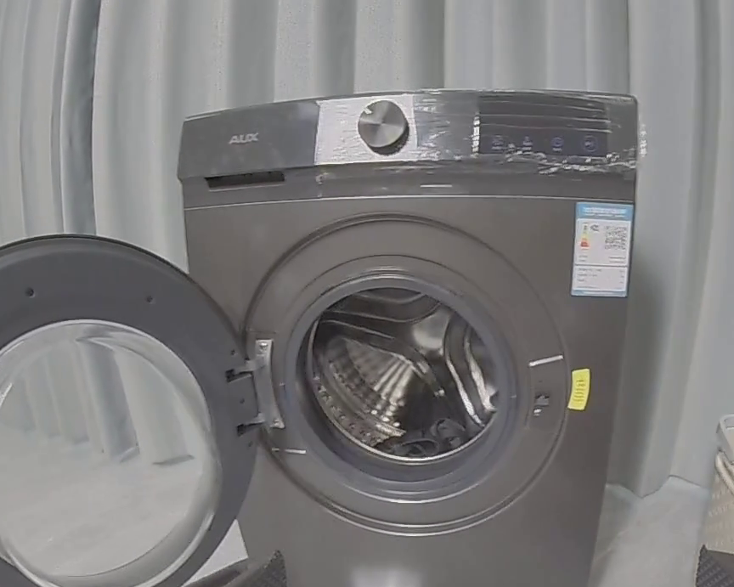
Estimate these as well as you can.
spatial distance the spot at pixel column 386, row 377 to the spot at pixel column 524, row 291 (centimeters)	46.1
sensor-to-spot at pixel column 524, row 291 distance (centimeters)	50.4
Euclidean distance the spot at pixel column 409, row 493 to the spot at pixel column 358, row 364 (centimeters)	35.5
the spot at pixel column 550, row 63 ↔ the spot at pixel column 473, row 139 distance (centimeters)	58.3
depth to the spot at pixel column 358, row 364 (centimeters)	91.6
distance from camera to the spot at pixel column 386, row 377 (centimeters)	90.3
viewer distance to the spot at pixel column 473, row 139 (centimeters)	48.1
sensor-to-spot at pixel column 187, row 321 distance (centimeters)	53.3
